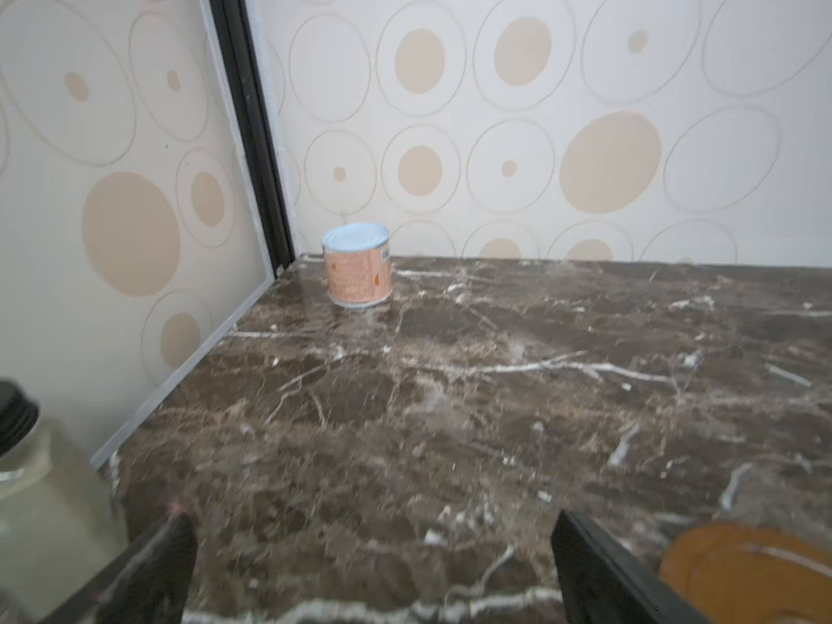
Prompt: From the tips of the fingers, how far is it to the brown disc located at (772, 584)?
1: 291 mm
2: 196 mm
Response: 2

